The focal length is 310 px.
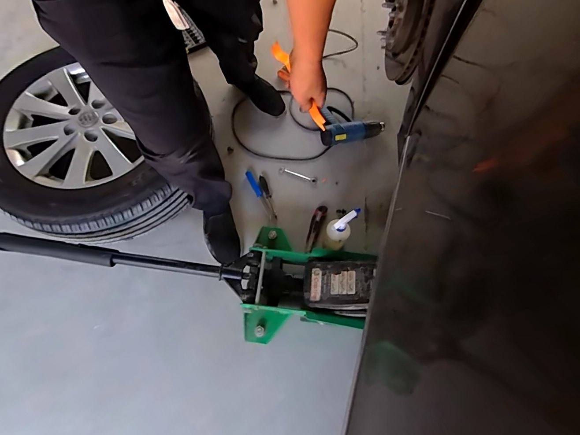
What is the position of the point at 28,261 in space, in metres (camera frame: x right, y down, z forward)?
(-0.880, 0.149, 1.059)

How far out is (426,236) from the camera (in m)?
0.95

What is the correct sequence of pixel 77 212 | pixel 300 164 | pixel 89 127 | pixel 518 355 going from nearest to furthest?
pixel 518 355 → pixel 77 212 → pixel 89 127 → pixel 300 164

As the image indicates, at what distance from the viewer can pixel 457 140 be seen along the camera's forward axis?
96.7 cm

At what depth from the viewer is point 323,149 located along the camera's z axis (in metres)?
1.22

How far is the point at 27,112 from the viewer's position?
1.00 m

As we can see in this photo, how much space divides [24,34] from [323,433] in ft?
6.50

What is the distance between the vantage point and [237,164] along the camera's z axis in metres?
1.19

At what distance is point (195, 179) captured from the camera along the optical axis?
725 mm

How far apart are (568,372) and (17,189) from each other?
145.0cm

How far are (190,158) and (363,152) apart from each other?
31.79 inches

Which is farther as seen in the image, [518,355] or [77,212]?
[77,212]

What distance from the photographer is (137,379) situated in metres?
0.95

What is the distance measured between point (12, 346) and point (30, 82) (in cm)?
85.5

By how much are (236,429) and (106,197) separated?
74.7 cm

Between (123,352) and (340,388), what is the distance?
66.8 centimetres

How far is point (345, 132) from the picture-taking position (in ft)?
3.87

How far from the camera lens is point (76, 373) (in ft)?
3.17

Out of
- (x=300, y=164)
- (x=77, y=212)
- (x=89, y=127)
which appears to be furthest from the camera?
(x=300, y=164)

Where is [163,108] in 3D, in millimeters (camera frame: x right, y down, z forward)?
(-220, -190, 547)

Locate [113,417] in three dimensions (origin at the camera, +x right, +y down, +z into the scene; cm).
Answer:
(-51.9, 58.7, 92.2)

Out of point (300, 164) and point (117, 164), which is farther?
point (300, 164)

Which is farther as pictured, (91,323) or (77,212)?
(91,323)
